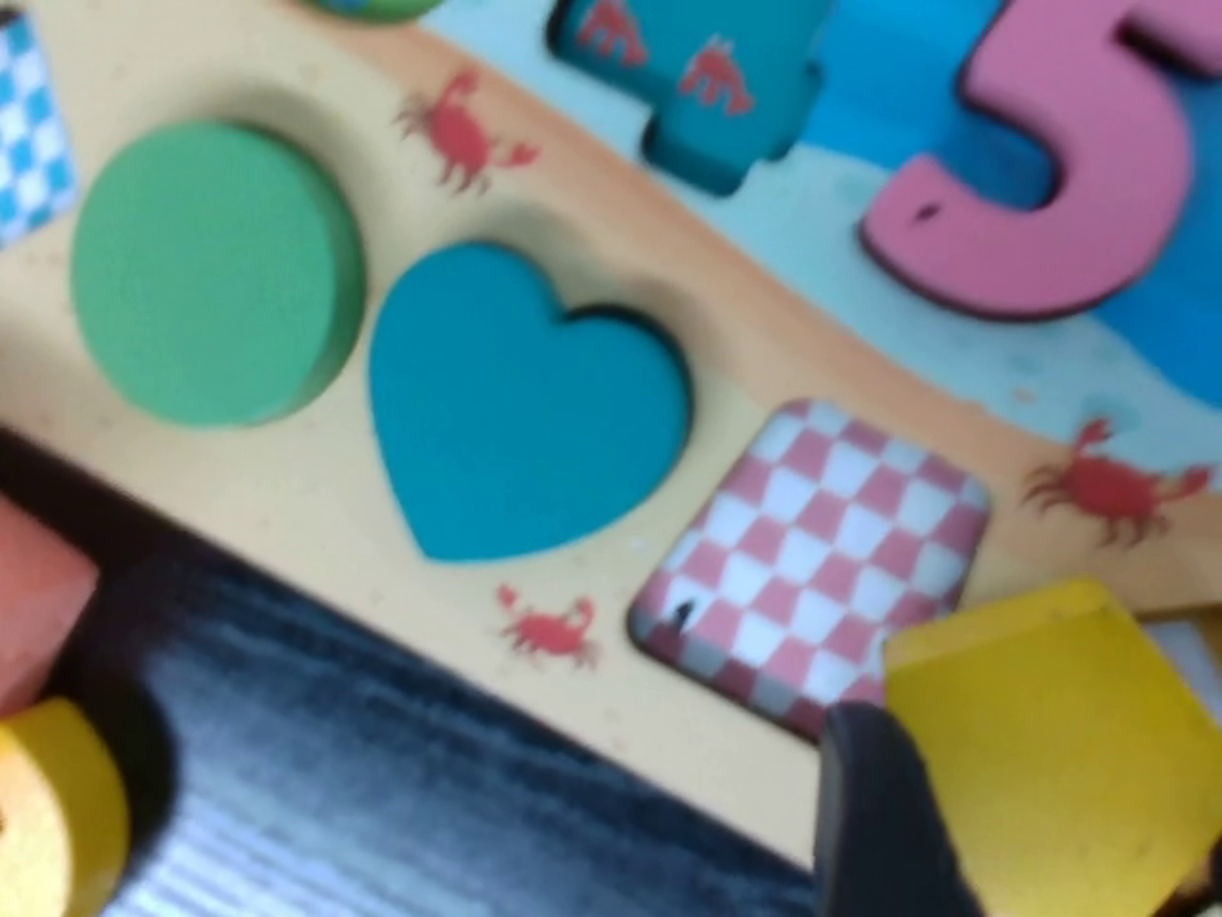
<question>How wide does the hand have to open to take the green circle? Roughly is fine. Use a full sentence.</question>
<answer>A gripper closing on the green circle needs an opening of about 24 mm.</answer>
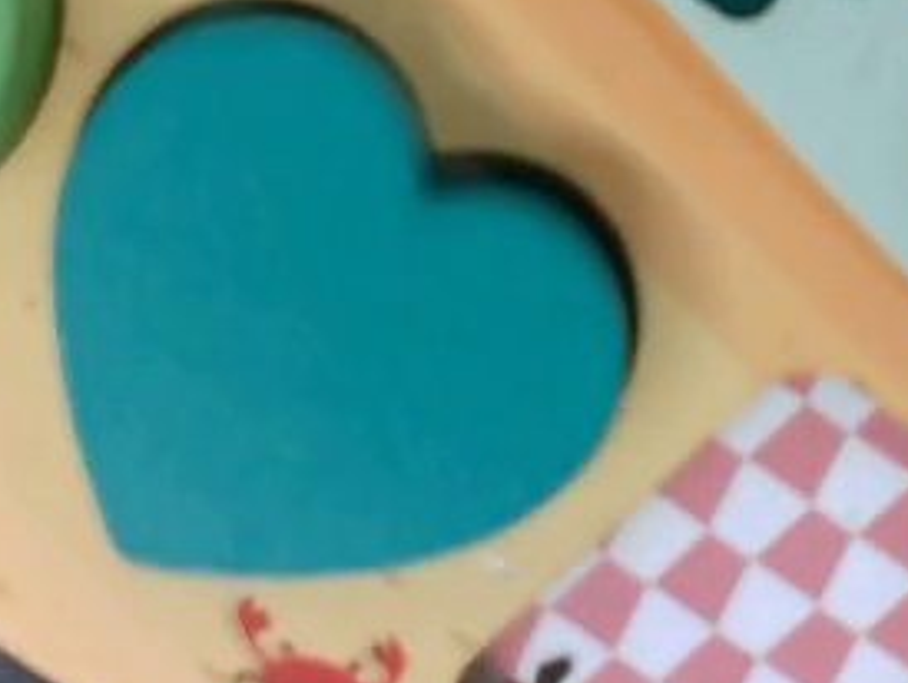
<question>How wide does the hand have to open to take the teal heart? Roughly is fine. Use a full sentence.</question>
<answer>A gripper closing on the teal heart needs an opening of about 35 mm.</answer>
